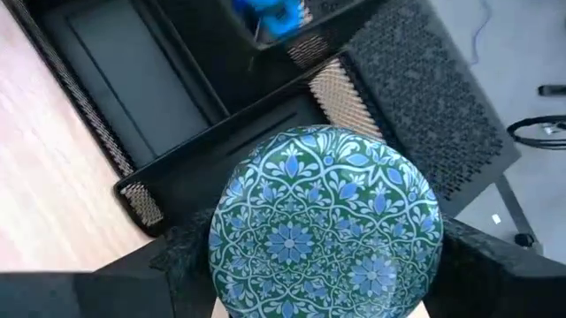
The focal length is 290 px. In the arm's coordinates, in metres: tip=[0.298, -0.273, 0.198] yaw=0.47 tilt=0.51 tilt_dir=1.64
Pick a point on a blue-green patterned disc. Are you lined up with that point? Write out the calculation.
Blue-green patterned disc: at (326, 223)
Going straight down, the gripper lands at: (311, 208)
Offset right in the image ≈ -0.008 m (measured parallel to the ground, though from here the point appears right of the landing spot)
Offset up in the image ≈ -0.003 m
Image right, in the arm's axes = (cos(yaw), sin(yaw)) = (cos(0.47), sin(0.47)) = (0.892, 0.453)
Image up, in the arm's axes = (-sin(yaw), cos(yaw)) = (-0.453, 0.892)
Move = offset right × image right + offset up × image up = -0.008 × (0.892, 0.453) + (-0.003) × (-0.453, 0.892) = (-0.006, -0.006) m
Target = tip + move = (0.298, -0.273) + (-0.006, -0.006) = (0.292, -0.279) m
Distance to move = √((-0.006)² + (-0.006)²) = 0.008 m
Lined up (within 0.02 m)? 0.008 < 0.02, so yes
